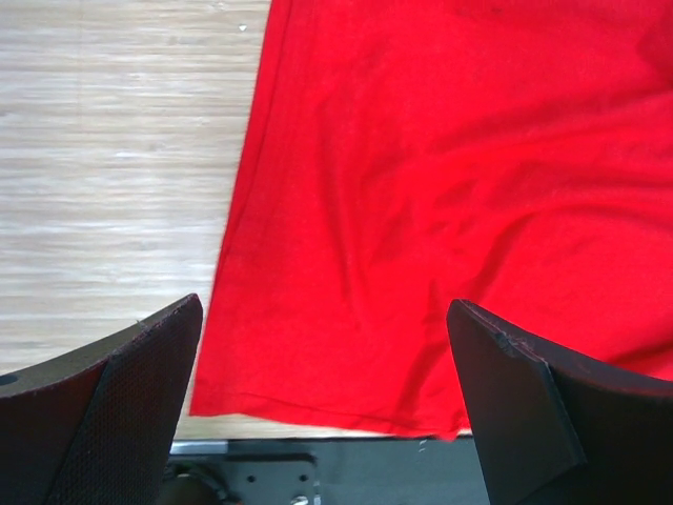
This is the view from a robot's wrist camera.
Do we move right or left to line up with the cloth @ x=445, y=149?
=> Right.
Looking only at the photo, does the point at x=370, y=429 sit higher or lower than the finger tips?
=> Lower.
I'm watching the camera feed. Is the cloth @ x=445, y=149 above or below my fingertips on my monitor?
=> Above.
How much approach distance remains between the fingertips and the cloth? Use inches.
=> Roughly 6.1 inches.
